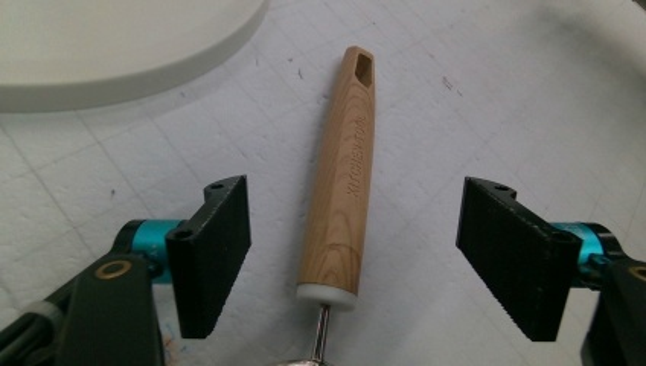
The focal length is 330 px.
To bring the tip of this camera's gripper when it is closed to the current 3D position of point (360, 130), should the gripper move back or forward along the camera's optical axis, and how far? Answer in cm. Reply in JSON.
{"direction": "forward", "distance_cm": 2.1}

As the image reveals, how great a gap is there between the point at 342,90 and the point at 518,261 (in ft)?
0.326

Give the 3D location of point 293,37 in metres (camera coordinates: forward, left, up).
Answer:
(0.168, 0.015, 0.074)

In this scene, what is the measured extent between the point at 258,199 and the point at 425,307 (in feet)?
0.259

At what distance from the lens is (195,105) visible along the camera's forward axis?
0.437ft

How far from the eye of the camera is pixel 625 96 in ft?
0.896

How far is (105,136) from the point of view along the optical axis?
11.6cm

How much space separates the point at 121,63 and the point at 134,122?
0.069ft

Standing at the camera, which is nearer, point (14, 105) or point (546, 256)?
point (546, 256)

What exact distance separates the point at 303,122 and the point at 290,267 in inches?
2.53

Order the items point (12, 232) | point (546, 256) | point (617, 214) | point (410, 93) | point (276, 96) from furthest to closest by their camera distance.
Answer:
point (617, 214)
point (410, 93)
point (276, 96)
point (12, 232)
point (546, 256)

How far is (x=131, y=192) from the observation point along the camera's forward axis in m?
0.111

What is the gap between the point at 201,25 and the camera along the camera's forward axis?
13.7 centimetres

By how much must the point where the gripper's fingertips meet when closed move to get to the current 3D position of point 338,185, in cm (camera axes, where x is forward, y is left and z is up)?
(0.6, 0.4, 0.7)

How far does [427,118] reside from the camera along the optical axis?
7.00 inches

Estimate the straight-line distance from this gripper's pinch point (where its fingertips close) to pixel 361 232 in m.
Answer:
0.011

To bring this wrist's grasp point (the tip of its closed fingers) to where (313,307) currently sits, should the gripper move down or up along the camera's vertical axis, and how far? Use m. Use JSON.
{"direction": "down", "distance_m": 0.036}

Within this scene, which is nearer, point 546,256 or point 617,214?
point 546,256

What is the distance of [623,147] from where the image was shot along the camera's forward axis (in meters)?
0.239

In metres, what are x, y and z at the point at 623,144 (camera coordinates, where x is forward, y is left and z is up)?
(0.240, -0.220, 0.028)

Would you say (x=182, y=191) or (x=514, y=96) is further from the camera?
(x=514, y=96)

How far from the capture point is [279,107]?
147 millimetres

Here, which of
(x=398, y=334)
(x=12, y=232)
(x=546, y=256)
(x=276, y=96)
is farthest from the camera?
(x=276, y=96)

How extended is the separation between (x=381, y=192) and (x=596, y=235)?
8.1 centimetres

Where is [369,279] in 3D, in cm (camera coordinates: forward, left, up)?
(12.8, -1.8, -3.7)

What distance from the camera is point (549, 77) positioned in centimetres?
24.3
